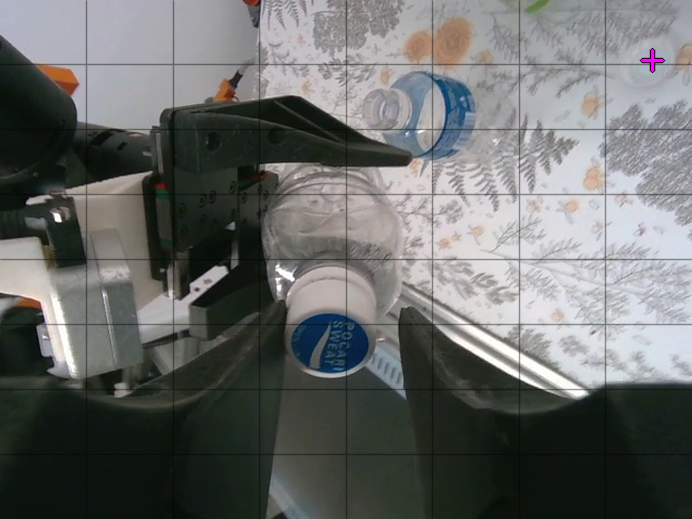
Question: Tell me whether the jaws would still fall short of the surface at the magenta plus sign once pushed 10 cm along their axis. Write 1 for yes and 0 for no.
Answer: 1

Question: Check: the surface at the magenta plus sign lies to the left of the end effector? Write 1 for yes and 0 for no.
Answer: 0

